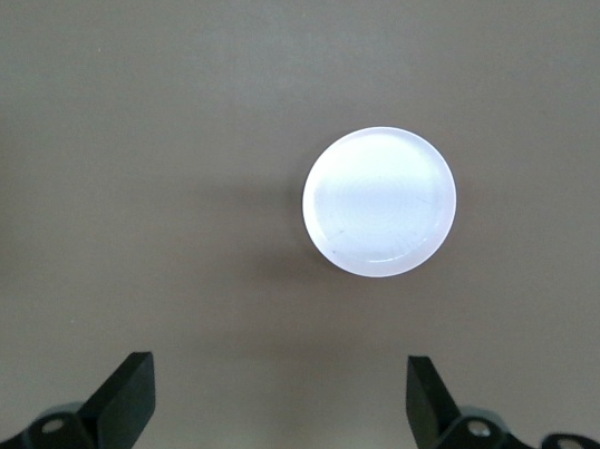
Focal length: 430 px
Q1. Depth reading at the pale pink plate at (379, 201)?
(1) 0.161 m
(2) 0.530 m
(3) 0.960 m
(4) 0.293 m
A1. 2

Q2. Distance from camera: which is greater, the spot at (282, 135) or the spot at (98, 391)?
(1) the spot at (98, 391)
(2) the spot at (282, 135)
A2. 2

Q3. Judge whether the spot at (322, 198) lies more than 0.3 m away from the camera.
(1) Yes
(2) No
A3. 1

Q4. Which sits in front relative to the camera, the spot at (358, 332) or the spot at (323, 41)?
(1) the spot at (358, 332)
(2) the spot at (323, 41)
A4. 2

